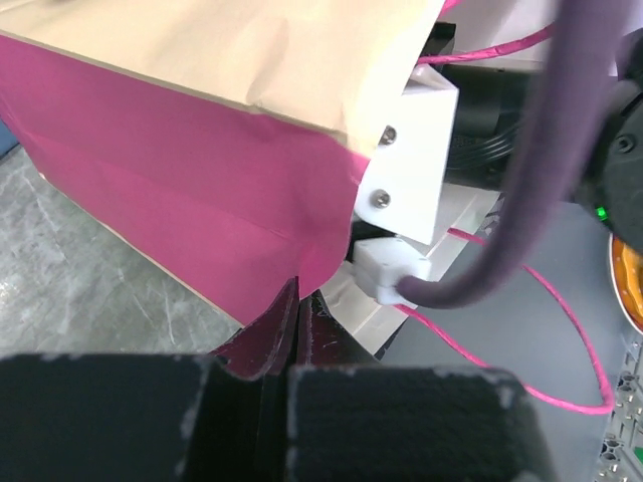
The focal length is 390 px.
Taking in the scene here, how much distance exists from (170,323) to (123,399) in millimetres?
304

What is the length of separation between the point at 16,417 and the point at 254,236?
118 mm

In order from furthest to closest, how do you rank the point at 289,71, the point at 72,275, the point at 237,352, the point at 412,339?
the point at 412,339 → the point at 72,275 → the point at 289,71 → the point at 237,352

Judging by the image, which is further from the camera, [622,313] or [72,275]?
[622,313]

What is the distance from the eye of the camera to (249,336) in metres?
0.091

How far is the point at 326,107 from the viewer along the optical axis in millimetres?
97

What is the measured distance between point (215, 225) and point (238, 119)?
0.184 ft

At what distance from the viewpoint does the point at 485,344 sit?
0.484 m

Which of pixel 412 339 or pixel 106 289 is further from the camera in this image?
pixel 412 339

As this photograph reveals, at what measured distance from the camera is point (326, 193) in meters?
0.111

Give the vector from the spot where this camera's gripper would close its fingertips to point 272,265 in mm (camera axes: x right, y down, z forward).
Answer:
(-12, -9, 1)

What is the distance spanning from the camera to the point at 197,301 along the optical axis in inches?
12.87

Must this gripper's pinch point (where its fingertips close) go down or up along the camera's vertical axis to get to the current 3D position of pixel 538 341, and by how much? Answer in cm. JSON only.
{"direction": "down", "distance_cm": 11.9}

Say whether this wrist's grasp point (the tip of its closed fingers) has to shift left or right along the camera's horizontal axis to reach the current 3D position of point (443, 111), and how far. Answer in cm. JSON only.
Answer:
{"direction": "right", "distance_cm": 4.1}

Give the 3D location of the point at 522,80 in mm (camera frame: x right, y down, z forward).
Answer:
(86, -69, 166)

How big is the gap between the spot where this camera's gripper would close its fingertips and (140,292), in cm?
20.8

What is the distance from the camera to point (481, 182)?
18.4 cm

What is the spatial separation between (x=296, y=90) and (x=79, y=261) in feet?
0.857

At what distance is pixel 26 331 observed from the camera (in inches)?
10.47

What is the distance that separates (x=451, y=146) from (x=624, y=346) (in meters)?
0.704

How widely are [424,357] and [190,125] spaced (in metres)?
0.378

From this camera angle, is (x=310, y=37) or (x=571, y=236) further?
(x=571, y=236)

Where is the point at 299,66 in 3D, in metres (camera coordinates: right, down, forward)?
(-0.005, -0.046, 0.102)

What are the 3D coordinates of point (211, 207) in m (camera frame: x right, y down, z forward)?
(-0.042, -0.014, 0.153)

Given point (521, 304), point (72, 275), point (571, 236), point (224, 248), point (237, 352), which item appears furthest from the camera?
point (571, 236)

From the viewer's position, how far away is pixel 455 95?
0.358ft

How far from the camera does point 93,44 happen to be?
0.430 feet
